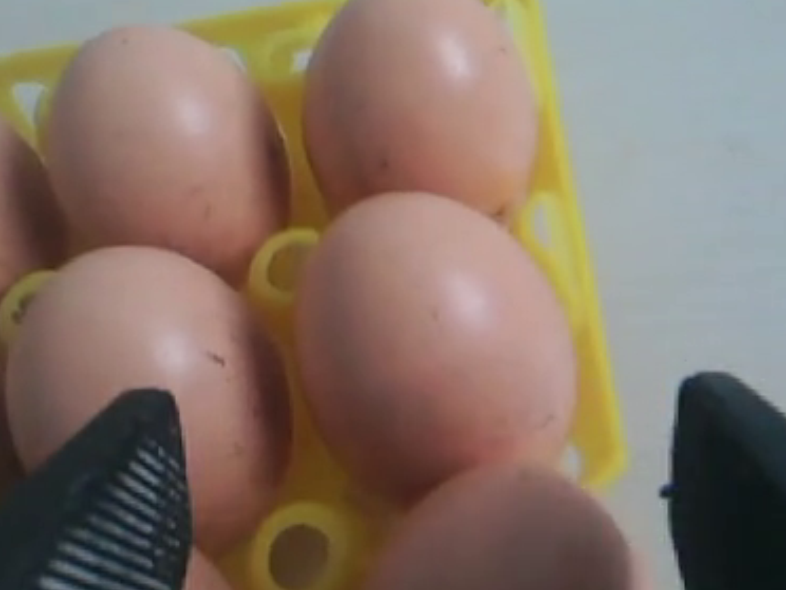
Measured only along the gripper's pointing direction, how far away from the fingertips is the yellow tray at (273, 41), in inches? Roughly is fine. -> Looks like 4 inches.
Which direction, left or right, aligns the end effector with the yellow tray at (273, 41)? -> Easy: left.
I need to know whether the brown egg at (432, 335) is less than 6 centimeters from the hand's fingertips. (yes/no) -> Yes.
